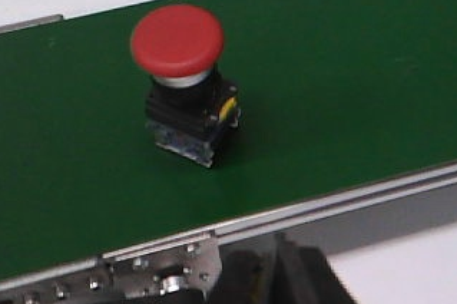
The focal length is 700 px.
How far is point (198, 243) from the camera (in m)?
0.32
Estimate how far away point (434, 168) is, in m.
0.33
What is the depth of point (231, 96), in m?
0.32
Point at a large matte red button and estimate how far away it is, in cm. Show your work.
Location: (178, 40)
Opposite edges: (131, 40), (222, 40)
Apparent span = 222 - 131 = 91 px
Physical span: about 3.7 cm
Distance from the camera = focal length * physical span / apparent span = 700 * 3.7 / 91 = 28.5 cm
